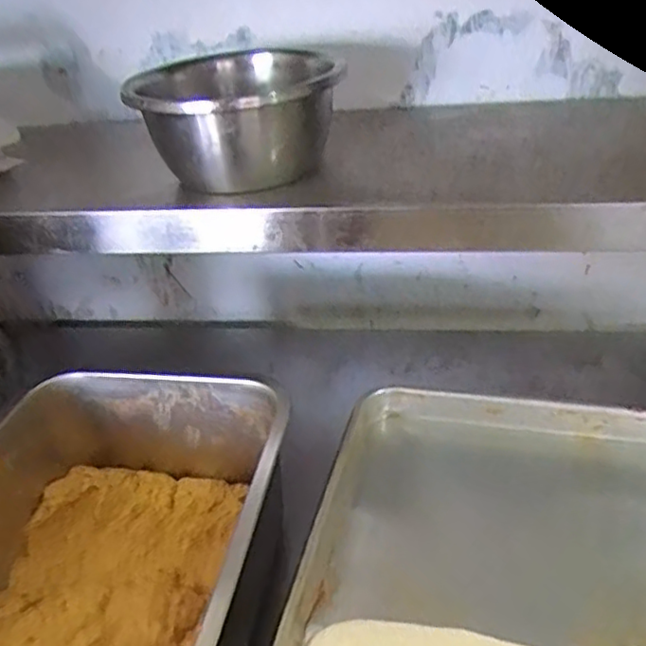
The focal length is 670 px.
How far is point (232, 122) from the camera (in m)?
0.585
